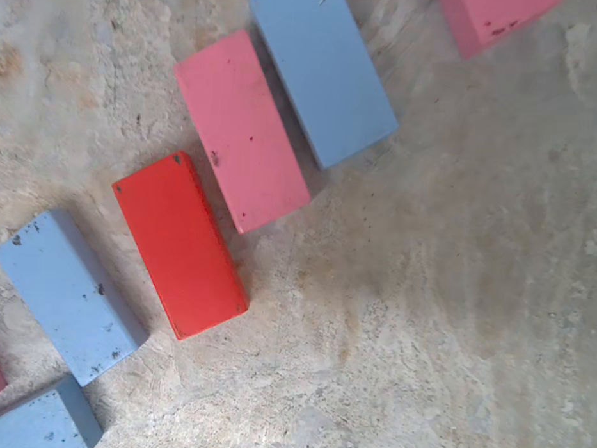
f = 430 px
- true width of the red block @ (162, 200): 0.030 meters
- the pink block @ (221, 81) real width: 0.028 meters
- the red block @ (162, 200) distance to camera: 0.160 meters
